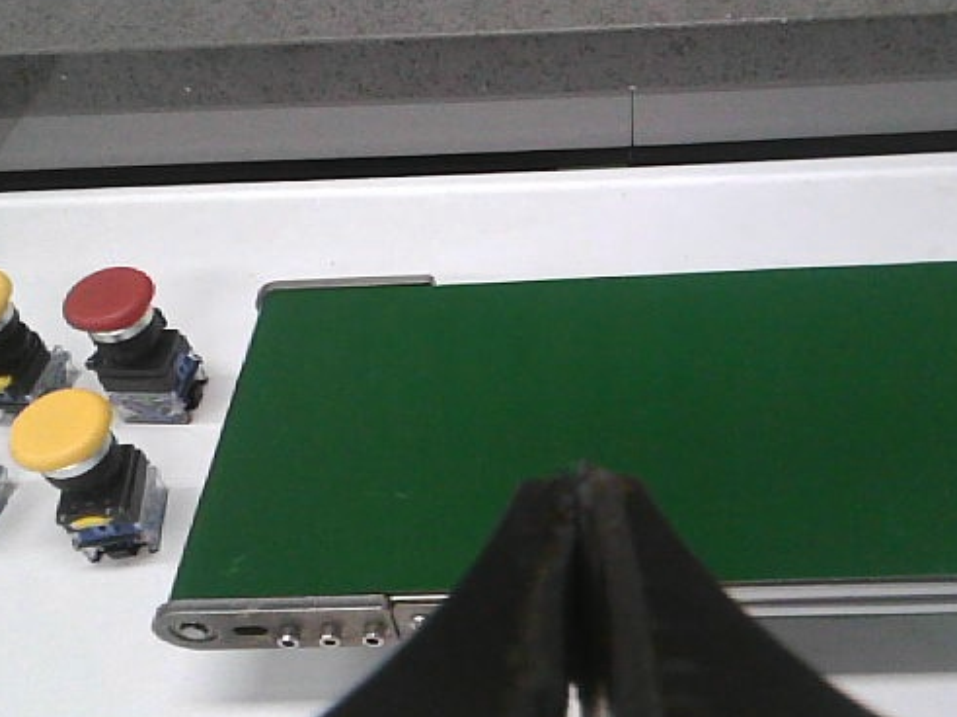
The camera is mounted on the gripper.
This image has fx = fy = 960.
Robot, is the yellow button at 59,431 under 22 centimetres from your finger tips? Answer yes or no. No.
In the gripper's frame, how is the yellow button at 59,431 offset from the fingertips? Left by 19.1 centimetres, down by 9.5 centimetres, forward by 23.7 centimetres.
